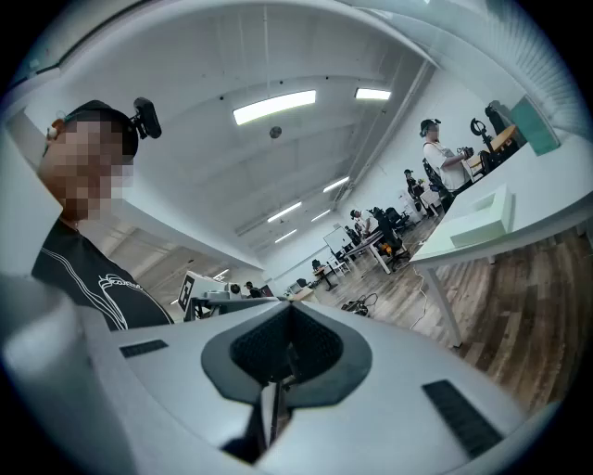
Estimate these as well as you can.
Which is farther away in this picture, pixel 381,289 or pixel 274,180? pixel 274,180
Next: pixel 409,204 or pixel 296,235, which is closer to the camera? pixel 409,204
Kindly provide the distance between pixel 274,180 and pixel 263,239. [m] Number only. 3.08
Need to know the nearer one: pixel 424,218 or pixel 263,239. pixel 424,218
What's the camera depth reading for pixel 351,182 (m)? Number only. 5.85
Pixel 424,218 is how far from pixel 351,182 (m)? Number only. 3.34
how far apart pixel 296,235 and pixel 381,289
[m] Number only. 4.70
